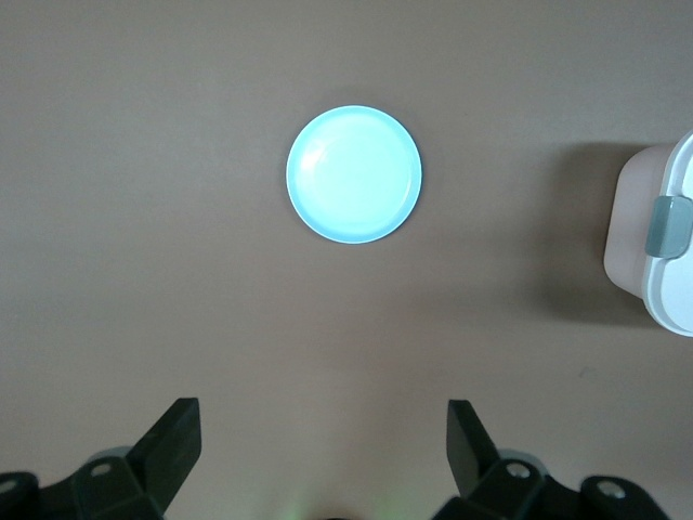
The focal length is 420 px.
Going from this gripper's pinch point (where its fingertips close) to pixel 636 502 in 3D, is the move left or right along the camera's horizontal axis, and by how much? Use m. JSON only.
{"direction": "right", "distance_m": 0.073}

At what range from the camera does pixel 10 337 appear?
0.662 metres

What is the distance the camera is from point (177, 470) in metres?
0.132

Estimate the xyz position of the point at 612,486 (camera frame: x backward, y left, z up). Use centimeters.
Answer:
(-9.5, -6.0, -5.1)

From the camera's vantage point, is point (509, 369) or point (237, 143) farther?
point (509, 369)

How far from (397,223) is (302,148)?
167 mm

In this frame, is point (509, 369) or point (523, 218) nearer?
point (523, 218)

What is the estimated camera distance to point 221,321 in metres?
0.642

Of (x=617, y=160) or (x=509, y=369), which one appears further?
(x=509, y=369)

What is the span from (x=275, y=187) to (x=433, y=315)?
11.70 inches

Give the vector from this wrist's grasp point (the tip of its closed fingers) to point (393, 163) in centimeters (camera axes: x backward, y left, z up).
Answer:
(-41.5, -7.1, 20.3)

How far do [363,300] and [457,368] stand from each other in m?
0.179

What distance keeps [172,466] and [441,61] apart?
1.877 ft

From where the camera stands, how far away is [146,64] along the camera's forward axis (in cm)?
57.5

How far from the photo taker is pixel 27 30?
1.885 feet

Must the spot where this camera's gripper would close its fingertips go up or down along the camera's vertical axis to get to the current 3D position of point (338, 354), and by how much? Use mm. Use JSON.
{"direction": "down", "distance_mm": 76}

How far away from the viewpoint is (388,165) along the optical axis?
58.1 cm

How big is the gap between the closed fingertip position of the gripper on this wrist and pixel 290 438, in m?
0.561

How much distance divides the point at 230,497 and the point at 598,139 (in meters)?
0.792

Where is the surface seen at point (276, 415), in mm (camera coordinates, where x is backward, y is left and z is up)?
(-668, 117, -241)

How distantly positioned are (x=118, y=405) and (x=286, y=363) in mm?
290

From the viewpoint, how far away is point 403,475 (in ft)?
2.224

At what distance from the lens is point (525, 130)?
22.41 inches

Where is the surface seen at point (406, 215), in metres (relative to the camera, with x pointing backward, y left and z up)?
(-0.584, -0.079, 0.069)

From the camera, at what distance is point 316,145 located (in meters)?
0.577
